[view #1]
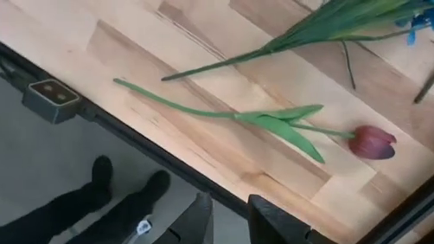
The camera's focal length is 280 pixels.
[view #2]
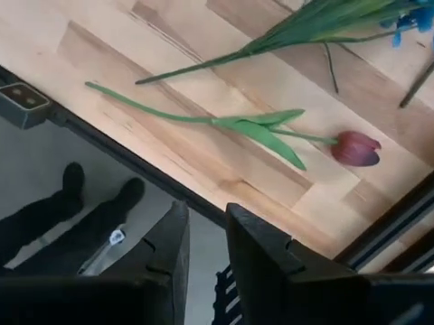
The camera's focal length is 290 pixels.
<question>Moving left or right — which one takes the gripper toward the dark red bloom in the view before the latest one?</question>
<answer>Right.</answer>
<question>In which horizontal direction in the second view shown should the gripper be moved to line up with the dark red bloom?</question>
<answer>Right.</answer>
